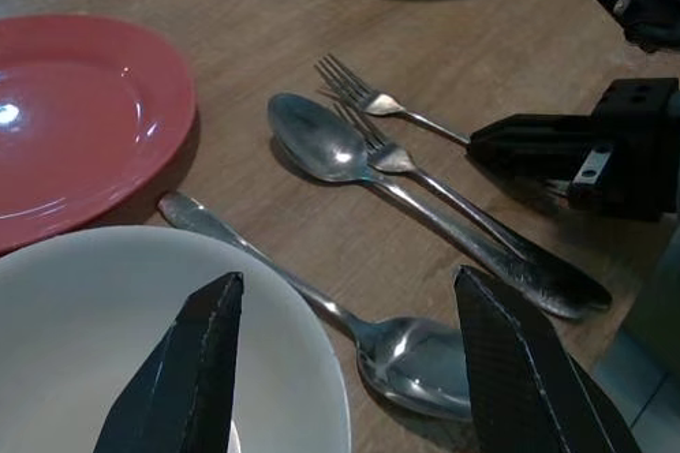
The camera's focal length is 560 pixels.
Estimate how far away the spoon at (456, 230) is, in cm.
27.0
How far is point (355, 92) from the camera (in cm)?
33.3
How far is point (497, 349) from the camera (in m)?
0.09
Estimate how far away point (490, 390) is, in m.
0.09
